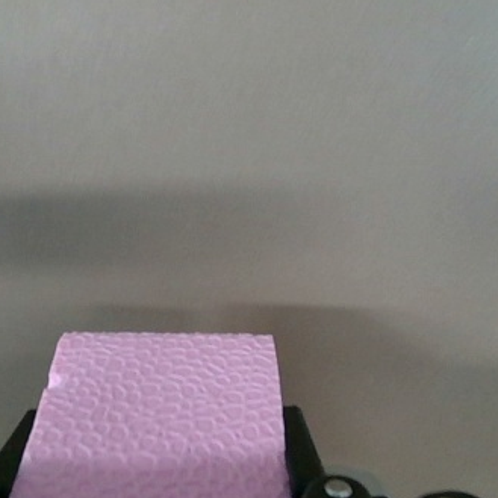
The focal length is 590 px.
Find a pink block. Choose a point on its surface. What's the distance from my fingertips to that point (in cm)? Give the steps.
Where the fingertips would meet: pixel (164, 430), depth ~ 16.4 cm
Pink block: pixel (158, 430), depth ~ 12.6 cm
Ahead = object depth - fingertip depth = 12.6 - 16.4 = -3.8 cm
Right of the fingertips ~ 0.1 cm
Down from the fingertips ~ -1.4 cm
Total distance = sqrt(ahead**2 + right**2 + down**2) = sqrt((-3.8)**2 + 0.1**2 + (-1.4)**2) = 4.1 cm
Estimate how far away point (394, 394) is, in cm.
21.5
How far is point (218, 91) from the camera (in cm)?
21.0
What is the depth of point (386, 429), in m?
0.218
